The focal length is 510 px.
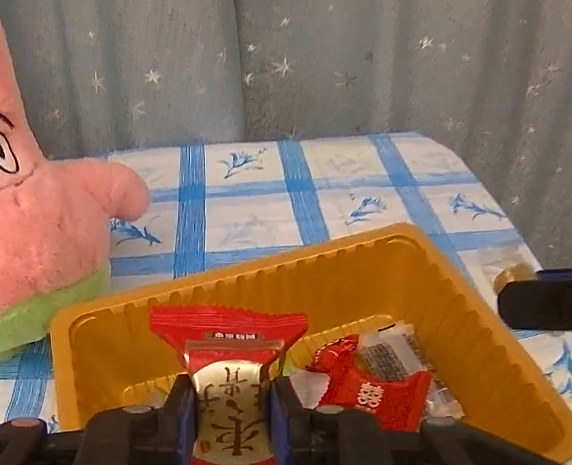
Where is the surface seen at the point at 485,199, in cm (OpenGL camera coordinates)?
(22.3, 3.9, -53.9)

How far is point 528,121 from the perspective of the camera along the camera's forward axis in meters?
0.753

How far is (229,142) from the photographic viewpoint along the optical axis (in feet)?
2.049

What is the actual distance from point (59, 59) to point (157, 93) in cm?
17.8

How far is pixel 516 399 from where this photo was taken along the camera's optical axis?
283mm

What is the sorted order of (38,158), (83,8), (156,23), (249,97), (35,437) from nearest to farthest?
(35,437), (38,158), (156,23), (83,8), (249,97)

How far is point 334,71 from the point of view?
665mm

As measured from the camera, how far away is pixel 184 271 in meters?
0.440

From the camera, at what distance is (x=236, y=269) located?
345 millimetres

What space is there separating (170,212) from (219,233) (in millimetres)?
63

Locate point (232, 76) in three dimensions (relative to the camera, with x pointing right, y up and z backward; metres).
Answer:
(-0.060, 0.183, -0.577)

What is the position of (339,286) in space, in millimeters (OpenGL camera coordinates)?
(39, -39, -374)

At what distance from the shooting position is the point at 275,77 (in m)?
0.668

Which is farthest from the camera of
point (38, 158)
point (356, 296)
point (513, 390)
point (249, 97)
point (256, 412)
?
point (249, 97)

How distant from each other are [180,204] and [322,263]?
0.706 ft

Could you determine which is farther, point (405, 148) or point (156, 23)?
point (405, 148)

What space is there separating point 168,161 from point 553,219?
28.40 inches

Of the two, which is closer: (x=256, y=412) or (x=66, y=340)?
(x=256, y=412)

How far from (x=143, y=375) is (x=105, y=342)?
4.1cm

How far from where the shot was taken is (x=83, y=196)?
13.82 inches

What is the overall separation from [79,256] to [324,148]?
0.362 metres

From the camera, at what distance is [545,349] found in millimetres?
372

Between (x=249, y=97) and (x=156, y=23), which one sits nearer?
(x=156, y=23)
